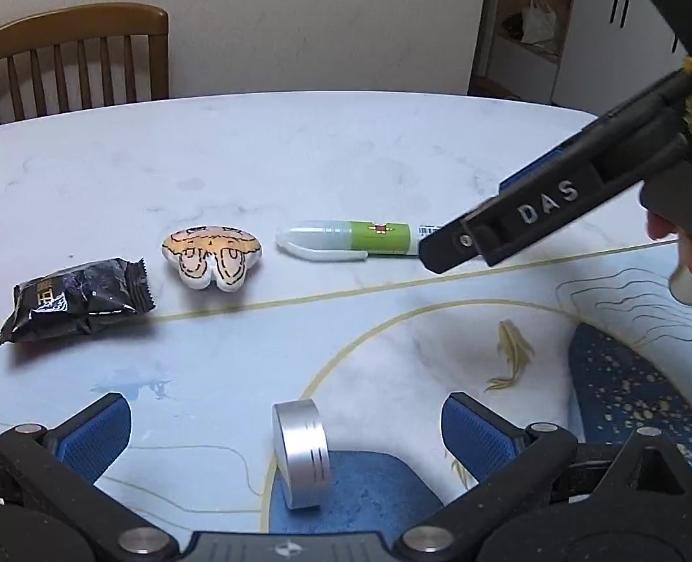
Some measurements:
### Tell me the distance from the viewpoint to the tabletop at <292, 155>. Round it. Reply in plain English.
Measured from the camera, the tabletop at <292, 155> is 0.38 m away.

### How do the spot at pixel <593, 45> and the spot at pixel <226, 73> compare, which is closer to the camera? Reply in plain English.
Depth-wise, of the spot at pixel <593, 45> and the spot at pixel <226, 73>, the nearer is the spot at pixel <226, 73>.

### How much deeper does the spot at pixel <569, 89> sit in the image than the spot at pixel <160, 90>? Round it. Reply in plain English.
Relative to the camera, the spot at pixel <569, 89> is deeper than the spot at pixel <160, 90> by 1.35 m.

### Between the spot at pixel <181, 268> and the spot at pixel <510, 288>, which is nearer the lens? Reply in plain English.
Looking at the spot at pixel <510, 288> and the spot at pixel <181, 268>, the camera sits closer to the spot at pixel <181, 268>.

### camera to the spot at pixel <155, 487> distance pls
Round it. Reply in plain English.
In camera coordinates, the spot at pixel <155, 487> has a depth of 0.17 m.

